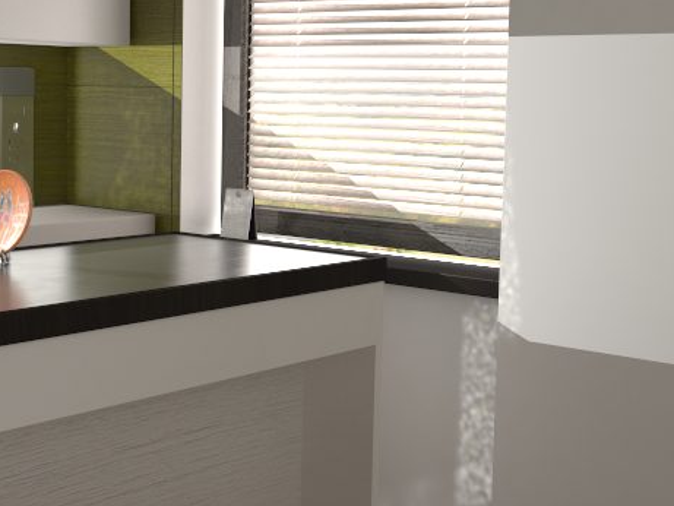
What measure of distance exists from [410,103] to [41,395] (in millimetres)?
1915

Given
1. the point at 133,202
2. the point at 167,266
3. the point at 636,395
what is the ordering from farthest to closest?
1. the point at 133,202
2. the point at 636,395
3. the point at 167,266

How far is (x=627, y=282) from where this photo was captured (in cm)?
310

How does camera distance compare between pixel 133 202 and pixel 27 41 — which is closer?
pixel 27 41

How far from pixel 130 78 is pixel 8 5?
0.55 meters

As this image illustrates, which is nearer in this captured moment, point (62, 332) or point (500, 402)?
point (62, 332)

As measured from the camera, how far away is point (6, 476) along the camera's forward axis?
2370 mm

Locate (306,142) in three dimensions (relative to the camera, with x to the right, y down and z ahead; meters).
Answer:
(-0.10, -0.35, 4.07)

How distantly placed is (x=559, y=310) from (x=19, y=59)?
6.79 ft

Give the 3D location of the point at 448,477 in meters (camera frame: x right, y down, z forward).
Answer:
(0.30, 0.62, 3.61)

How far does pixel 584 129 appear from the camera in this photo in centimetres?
314

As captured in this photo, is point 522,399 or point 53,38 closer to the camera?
point 522,399

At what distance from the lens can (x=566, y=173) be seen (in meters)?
3.18

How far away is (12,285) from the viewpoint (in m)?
2.37

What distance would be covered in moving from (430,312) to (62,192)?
5.07 ft

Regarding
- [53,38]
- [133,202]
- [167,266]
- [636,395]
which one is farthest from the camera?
[133,202]

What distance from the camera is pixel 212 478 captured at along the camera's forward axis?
2822mm

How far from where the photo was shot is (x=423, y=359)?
362 centimetres

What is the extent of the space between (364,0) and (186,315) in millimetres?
10488

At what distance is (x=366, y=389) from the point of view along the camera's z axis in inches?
115

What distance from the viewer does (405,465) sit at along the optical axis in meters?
3.69

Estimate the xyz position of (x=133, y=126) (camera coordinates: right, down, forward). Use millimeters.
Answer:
(-673, -418, 4251)

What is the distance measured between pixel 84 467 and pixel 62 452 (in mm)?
69
